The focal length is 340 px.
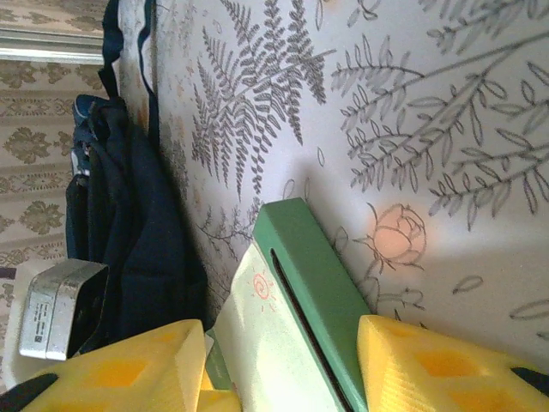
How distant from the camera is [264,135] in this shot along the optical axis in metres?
0.150

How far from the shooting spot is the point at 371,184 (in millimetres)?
99

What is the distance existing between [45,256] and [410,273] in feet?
2.527

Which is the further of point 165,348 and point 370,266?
point 370,266

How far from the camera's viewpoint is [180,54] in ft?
0.772

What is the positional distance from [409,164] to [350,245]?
0.117ft

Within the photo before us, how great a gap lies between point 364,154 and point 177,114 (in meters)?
0.204

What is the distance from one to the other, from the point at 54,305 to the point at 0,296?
645 millimetres

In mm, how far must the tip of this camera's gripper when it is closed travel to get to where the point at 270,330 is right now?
51

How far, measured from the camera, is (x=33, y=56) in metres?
0.610

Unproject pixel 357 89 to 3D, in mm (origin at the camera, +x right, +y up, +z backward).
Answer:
(24, 34, -98)

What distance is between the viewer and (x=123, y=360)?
70mm

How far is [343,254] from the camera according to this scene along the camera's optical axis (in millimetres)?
115

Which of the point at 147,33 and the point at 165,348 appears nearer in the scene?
the point at 165,348

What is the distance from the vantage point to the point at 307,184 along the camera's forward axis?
0.127 metres

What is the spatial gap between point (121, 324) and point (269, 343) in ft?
0.503

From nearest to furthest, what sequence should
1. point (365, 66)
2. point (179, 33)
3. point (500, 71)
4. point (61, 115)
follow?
point (500, 71), point (365, 66), point (179, 33), point (61, 115)

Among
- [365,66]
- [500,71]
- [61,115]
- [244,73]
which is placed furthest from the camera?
[61,115]

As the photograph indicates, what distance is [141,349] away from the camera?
0.237 ft

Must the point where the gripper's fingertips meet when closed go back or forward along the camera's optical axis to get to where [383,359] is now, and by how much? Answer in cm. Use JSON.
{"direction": "back", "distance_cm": 2.1}

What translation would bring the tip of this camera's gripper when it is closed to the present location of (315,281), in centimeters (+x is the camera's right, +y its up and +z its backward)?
(1.1, 1.1, -1.4)

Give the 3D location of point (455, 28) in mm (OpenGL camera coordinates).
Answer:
(38, 38, -71)

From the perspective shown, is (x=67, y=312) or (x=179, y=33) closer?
(x=67, y=312)

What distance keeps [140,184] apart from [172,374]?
243mm

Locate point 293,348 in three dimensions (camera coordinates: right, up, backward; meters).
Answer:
(0.006, -0.054, -0.126)

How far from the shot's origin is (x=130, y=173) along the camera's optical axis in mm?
298

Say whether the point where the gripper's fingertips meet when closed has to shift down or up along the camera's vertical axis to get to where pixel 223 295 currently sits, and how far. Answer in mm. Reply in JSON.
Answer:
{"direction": "down", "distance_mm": 27}
